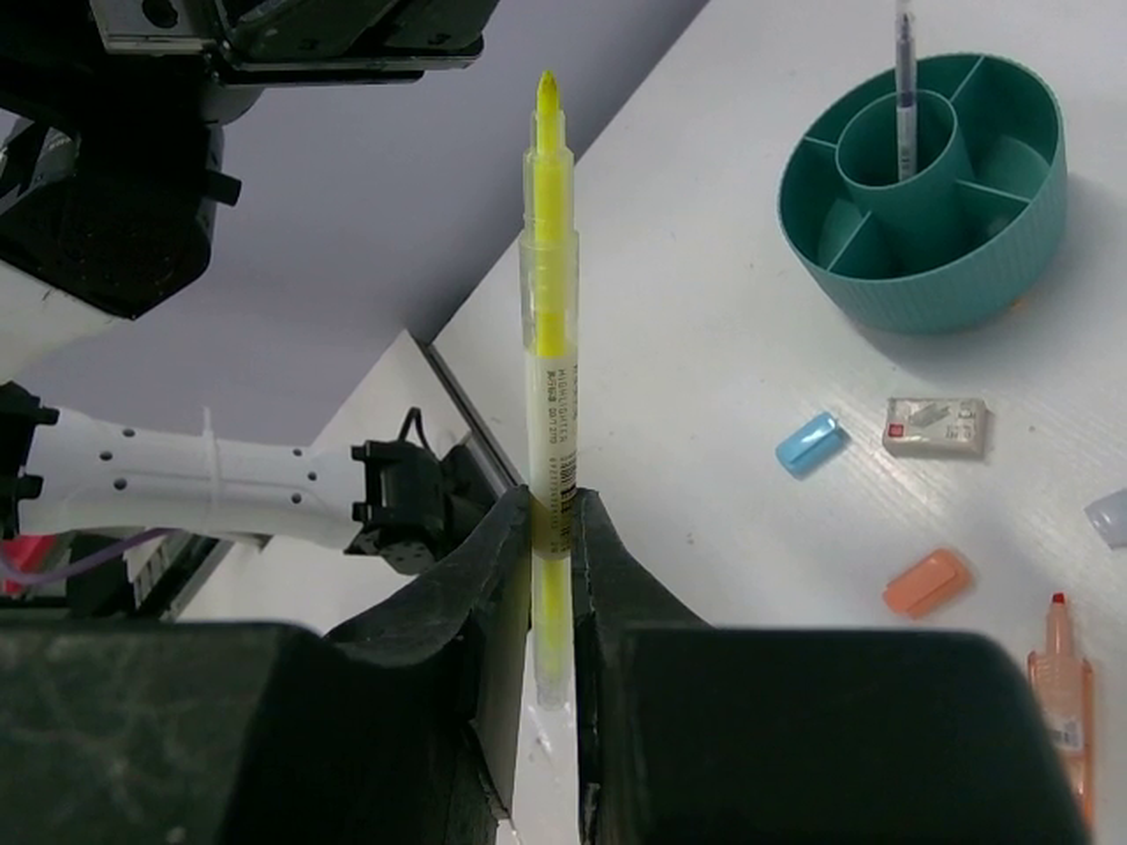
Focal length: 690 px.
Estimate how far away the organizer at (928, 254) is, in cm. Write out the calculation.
Actual size ≈ 16.1 cm
Edge pixels: (923, 60), (923, 333)
Size in the image = 333 - 60 = 273 px
Distance = focal length × actual size / size in the image = 690 × 16.1 / 273 = 40.7 cm
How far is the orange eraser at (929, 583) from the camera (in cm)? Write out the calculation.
Actual size ≈ 4.5 cm
Edge pixels: (893, 610), (960, 561)
Size in the image = √((960 - 893)² + (610 - 561)²) = 83 px
Distance = focal length × actual size / size in the image = 690 × 4.5 / 83 = 37.4 cm
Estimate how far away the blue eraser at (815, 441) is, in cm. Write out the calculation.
Actual size ≈ 4.4 cm
Edge pixels: (783, 466), (838, 425)
Size in the image = √((838 - 783)² + (466 - 425)²) = 69 px
Distance = focal length × actual size / size in the image = 690 × 4.4 / 69 = 44.0 cm
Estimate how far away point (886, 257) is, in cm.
41.8
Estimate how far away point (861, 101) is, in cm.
42.6
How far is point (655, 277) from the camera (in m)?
0.600
